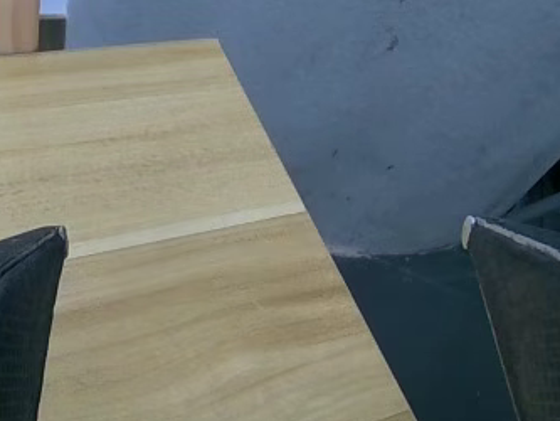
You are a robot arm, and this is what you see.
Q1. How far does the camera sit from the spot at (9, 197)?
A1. about 23.7 centimeters

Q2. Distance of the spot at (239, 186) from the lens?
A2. about 26.9 centimeters

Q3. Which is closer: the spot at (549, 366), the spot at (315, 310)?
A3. the spot at (549, 366)

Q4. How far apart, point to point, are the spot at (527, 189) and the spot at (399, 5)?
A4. about 52.2 centimeters

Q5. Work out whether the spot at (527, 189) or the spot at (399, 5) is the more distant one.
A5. the spot at (527, 189)

